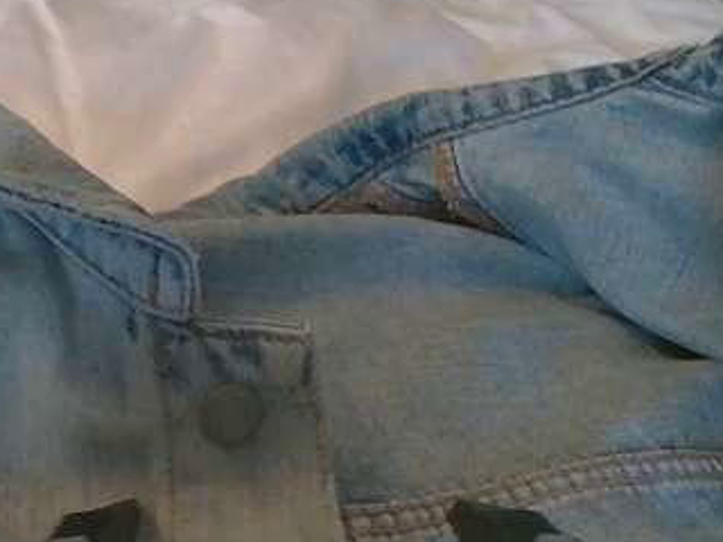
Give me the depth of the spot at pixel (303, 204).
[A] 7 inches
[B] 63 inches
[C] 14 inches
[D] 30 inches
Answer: [C] 14 inches
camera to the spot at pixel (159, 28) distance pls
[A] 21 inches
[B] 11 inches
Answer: [A] 21 inches
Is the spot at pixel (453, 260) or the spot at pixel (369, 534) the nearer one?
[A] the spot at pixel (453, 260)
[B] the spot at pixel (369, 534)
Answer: [B] the spot at pixel (369, 534)
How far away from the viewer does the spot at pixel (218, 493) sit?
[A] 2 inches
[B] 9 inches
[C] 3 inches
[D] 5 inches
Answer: [B] 9 inches
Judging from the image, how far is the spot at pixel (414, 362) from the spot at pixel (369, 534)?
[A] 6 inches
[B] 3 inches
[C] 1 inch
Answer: [B] 3 inches
